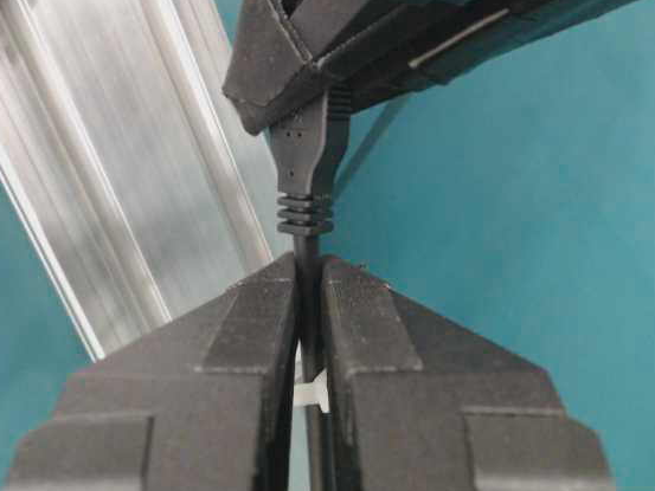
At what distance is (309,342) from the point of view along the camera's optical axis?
157 millimetres

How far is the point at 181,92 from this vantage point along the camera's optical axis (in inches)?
7.27

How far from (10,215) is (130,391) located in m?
0.13

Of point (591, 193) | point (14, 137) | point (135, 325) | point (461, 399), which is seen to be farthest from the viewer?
point (591, 193)

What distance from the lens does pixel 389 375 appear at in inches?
3.31

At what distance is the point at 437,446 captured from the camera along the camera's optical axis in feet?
0.24

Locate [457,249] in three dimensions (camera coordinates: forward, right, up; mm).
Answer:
(260, 44, -1)

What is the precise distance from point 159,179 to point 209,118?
0.063ft

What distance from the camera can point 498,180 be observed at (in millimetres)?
263

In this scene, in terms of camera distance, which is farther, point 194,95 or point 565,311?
point 565,311

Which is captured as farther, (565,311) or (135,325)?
(565,311)

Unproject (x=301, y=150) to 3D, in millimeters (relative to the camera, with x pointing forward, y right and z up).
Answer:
(151, -5, 19)

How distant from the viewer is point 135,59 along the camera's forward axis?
0.583 feet

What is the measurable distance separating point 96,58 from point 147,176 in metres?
0.03

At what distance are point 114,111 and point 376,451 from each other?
129 mm

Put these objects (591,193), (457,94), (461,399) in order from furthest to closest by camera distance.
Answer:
(591,193)
(457,94)
(461,399)

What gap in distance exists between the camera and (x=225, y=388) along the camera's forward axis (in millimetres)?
80

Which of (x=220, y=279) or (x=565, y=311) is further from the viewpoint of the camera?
(x=565, y=311)

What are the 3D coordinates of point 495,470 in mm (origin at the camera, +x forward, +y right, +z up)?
(71, 15, -21)

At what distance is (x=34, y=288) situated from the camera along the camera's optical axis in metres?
0.20

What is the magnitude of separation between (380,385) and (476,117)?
0.19m

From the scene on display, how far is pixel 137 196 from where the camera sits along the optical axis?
0.609 feet

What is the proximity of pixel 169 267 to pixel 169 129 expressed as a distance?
0.04 metres
